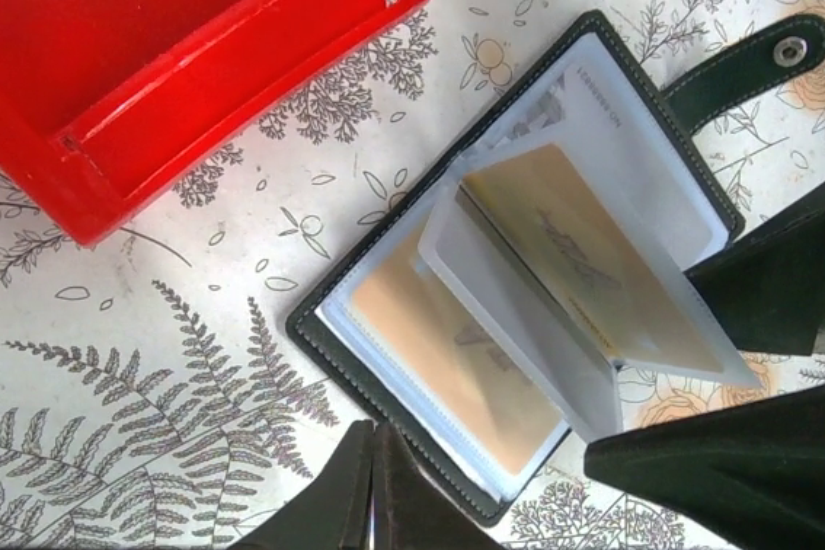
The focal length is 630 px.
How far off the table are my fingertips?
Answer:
5.7 cm
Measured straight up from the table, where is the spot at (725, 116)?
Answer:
0.0 cm
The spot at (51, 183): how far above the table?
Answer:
4.5 cm
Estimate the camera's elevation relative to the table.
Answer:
19.7 cm
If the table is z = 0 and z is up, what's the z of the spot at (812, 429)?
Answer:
11.0 cm
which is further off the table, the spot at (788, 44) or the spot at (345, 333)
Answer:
the spot at (788, 44)
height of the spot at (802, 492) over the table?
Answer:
9.8 cm
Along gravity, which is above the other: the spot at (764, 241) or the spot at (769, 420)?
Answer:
the spot at (769, 420)
